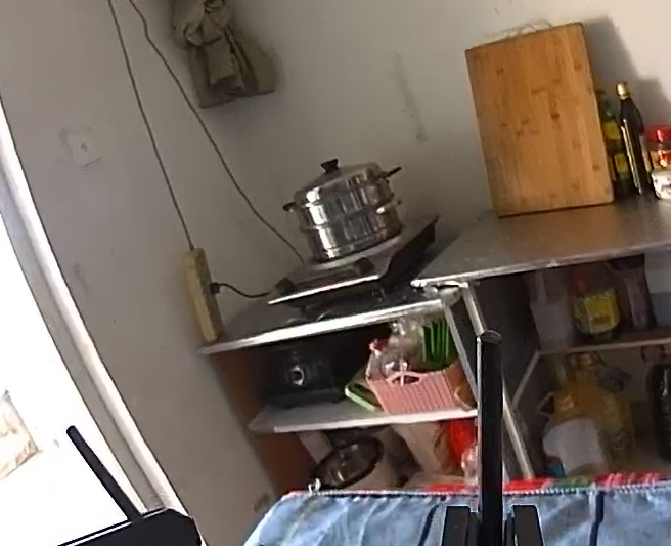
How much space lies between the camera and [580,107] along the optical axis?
1349 millimetres

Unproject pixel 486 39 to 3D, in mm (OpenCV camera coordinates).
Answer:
(348, -594, 1477)

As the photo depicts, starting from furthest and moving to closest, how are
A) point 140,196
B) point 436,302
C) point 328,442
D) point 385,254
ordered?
point 328,442 > point 140,196 > point 385,254 > point 436,302

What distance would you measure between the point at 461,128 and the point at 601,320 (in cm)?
60.8

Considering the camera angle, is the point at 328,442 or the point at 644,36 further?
the point at 328,442

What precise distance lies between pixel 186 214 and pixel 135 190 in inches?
6.55

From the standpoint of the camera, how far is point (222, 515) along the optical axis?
1587mm

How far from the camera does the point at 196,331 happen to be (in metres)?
1.620

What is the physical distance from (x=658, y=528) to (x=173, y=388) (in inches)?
51.71

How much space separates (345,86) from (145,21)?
0.600m

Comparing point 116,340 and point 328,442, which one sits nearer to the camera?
point 116,340

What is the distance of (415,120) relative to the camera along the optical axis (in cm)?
164.6

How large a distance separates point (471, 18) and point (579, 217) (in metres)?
0.585

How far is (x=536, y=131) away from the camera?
143.1cm

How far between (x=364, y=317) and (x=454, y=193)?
1.718 ft

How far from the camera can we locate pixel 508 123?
146.9 cm

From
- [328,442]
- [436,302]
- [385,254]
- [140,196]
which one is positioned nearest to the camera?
[436,302]

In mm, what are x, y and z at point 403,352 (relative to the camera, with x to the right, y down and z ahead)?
(152, 178, 1398)

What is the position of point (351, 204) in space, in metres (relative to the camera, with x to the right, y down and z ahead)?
(0.034, -0.158, 1.458)

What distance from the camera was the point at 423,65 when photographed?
1.580 meters

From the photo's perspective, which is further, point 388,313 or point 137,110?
point 137,110

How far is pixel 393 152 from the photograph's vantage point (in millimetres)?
1705

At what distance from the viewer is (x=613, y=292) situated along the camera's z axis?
4.573 feet
